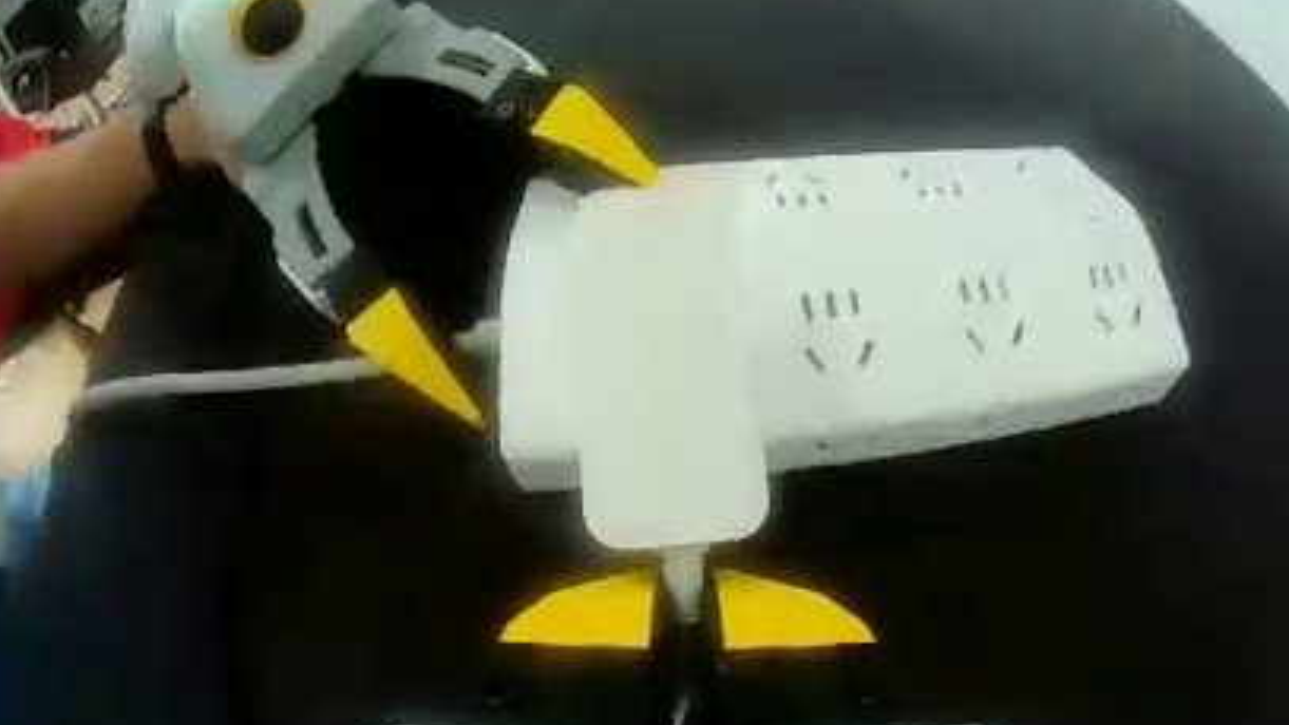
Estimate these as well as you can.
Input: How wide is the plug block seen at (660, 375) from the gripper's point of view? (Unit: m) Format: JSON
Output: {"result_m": 0.032}
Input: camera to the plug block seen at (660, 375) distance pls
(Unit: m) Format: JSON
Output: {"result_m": 0.121}
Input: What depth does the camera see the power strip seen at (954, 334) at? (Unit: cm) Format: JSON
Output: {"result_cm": 16.7}
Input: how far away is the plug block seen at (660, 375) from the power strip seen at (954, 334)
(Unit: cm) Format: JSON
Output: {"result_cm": 8.9}
